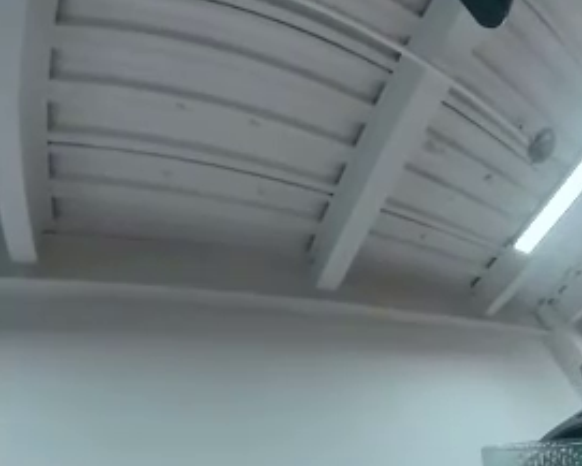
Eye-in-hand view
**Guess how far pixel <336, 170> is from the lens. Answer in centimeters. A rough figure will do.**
About 175 centimeters

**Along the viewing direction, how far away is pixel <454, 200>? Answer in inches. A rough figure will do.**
About 77 inches

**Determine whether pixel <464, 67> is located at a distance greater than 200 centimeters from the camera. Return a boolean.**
False

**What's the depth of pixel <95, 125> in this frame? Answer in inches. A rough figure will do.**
About 56 inches

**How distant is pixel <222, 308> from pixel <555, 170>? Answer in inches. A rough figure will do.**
About 92 inches

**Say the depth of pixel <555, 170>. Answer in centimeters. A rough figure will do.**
About 188 centimeters

